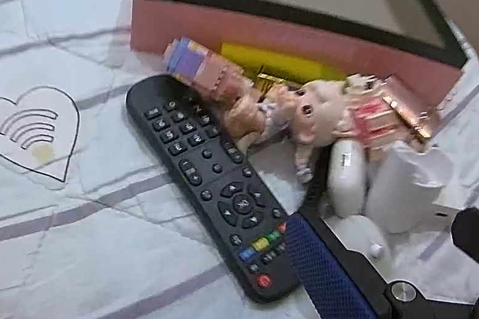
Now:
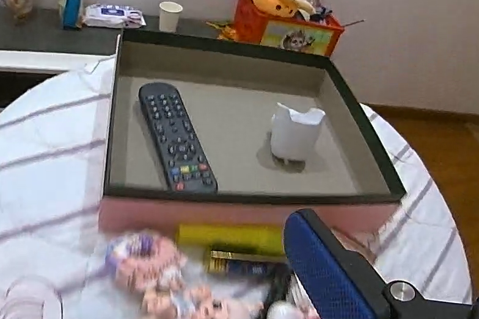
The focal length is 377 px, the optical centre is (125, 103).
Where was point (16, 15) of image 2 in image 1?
out of view
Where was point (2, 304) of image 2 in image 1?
[9, 113]
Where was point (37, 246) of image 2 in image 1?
[60, 58]
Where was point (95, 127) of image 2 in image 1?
out of view
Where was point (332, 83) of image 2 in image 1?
out of view
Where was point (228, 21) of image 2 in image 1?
out of view
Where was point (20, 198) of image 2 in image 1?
[48, 15]
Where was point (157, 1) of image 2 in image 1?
out of view
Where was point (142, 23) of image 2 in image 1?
out of view
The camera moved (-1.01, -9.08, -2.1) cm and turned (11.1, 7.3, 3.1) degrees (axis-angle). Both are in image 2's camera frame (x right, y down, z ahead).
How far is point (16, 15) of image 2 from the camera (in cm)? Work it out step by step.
Match in image 1: out of view, so can't triangulate
Estimated depth ≈ 117.3 cm
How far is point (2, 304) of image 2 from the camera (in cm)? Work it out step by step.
Match in image 1: (9, 113)
Lens distortion: too large to triangulate
Estimated depth ≈ 23.3 cm
